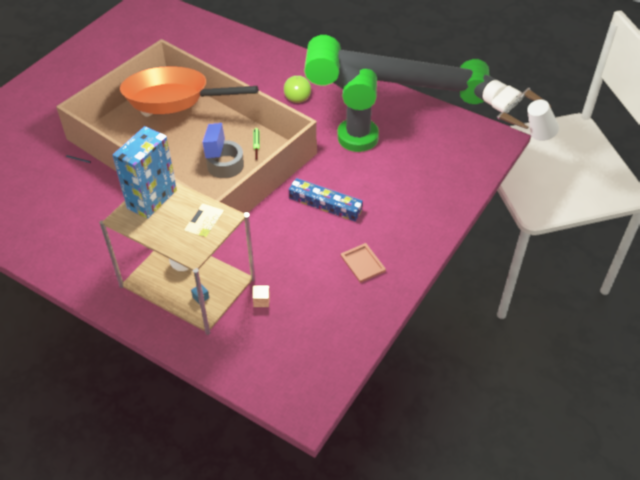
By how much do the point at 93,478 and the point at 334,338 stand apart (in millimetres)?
941

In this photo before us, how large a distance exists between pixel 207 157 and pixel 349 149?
1.322ft

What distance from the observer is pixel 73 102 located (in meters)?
2.238

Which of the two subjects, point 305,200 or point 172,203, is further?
point 305,200

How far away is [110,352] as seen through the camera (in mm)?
2582

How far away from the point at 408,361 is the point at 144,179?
119.3 cm

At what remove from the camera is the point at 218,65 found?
8.269ft

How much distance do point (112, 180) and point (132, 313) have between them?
0.462m

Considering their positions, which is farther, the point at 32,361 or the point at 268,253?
the point at 32,361

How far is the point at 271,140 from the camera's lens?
228.8 cm

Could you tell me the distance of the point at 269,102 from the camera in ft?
7.333

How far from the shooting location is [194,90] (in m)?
2.307

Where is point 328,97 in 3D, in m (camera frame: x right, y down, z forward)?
(0.026, -0.430, 2.416)

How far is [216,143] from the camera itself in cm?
211.1

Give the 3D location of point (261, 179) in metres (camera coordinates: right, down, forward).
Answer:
(-0.152, -0.157, 2.081)

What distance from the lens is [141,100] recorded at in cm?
226.0

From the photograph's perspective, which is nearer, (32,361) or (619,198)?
(619,198)

